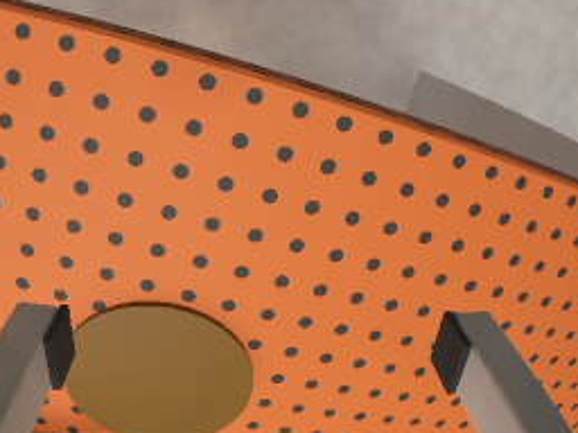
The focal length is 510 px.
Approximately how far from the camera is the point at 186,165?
189mm

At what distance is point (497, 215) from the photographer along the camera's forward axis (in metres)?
0.220

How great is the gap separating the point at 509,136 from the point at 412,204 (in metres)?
0.648

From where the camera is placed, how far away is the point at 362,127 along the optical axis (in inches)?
7.58

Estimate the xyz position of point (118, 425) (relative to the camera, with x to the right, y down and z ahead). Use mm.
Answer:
(-84, 110, 239)

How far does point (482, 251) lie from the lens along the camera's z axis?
22.6 cm

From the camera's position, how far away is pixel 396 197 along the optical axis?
208 mm

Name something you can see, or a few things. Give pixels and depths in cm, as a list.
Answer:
- coaster (159, 373): 22.6 cm

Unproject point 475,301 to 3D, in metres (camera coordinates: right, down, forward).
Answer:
(0.092, 0.043, 0.239)

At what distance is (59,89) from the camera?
0.555ft

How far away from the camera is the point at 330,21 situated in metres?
1.059

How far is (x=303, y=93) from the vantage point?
0.184m
